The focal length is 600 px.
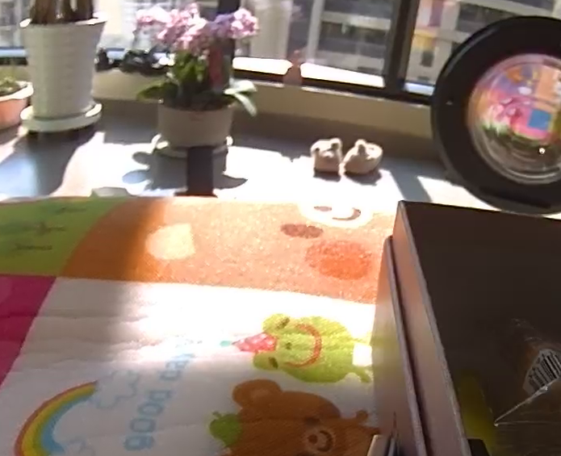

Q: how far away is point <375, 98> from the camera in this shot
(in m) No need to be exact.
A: 2.18 metres
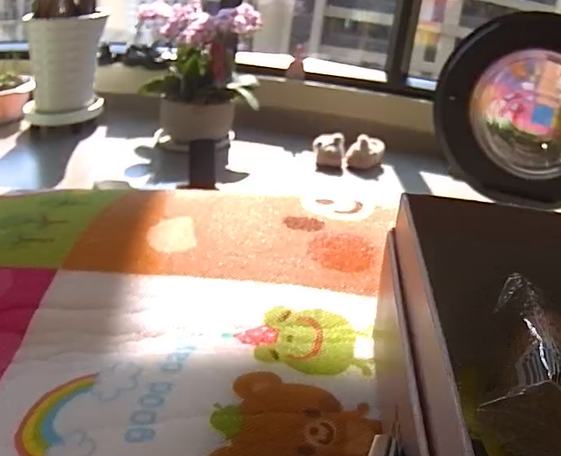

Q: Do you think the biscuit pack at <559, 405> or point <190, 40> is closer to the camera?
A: The biscuit pack at <559, 405>
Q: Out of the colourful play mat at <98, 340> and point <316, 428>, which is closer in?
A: Point <316, 428>
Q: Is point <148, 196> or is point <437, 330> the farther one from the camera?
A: Point <148, 196>
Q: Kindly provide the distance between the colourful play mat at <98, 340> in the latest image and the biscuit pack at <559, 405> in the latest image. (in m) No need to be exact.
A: 0.19 metres
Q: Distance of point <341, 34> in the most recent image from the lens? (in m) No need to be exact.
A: 2.28 metres
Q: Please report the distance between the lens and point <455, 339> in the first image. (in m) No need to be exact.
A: 0.22 metres
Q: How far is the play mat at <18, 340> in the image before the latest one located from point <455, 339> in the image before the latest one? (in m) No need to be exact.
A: 0.19 metres
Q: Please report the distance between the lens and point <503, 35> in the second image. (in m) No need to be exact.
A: 1.30 metres
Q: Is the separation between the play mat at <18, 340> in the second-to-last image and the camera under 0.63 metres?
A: Yes
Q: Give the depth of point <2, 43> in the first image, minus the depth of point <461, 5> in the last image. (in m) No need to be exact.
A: 0.48 metres
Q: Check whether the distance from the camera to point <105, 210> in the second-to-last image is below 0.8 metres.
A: Yes
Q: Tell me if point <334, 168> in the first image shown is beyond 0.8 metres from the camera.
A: Yes
